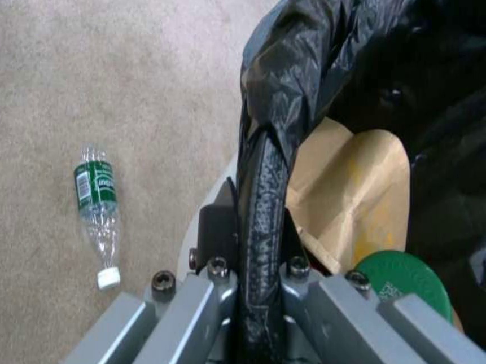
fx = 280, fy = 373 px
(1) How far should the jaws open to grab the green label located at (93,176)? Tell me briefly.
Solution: About 0.057 metres.
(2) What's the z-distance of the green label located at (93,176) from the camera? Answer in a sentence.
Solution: The camera is 0.438 metres from the green label located at (93,176).
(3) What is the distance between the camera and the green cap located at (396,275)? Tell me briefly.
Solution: Somewhere near 0.126 metres.
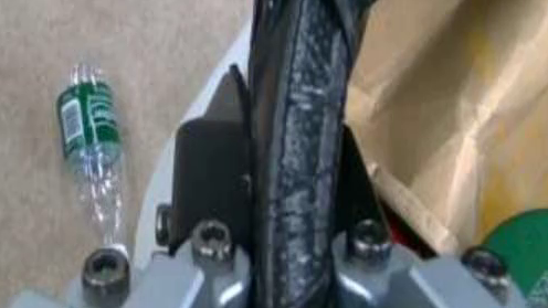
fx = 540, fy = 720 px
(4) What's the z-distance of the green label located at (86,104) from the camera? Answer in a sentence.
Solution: The camera is 0.556 metres from the green label located at (86,104).
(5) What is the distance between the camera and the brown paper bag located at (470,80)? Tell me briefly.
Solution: Somewhere near 0.148 metres.
